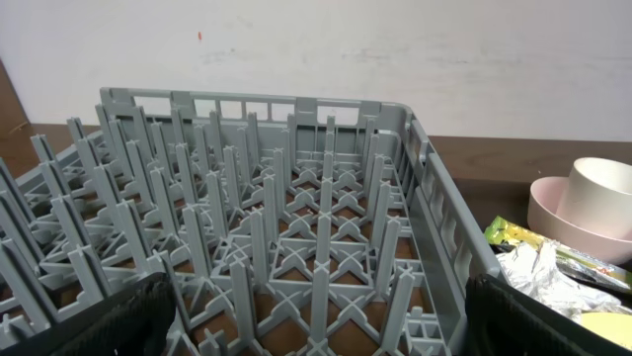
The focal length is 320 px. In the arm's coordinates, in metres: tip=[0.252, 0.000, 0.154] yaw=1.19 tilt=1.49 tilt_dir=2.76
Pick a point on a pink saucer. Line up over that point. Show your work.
Pink saucer: pixel (608, 248)
Spot straight below the gripper: below the image
Gap right in the image ≈ 0.292 m
Gap up in the image ≈ 0.170 m
Image right, in the arm's axes = (cos(yaw), sin(yaw)) = (cos(1.19), sin(1.19)) = (0.372, 0.928)
Image up, in the arm's axes = (-sin(yaw), cos(yaw)) = (-0.928, 0.372)
Move = gap right * image right + gap up * image up = 0.292 * (0.372, 0.928) + 0.170 * (-0.928, 0.372) = (-0.049, 0.334) m
New position = tip + move = (0.252, 0.000) + (-0.049, 0.334) = (0.203, 0.334) m
Length of the move = sqrt((-0.049)^2 + 0.334^2) = 0.338 m
Lined up to begin with (within 0.02 m)? 0.338 >= 0.02, so no
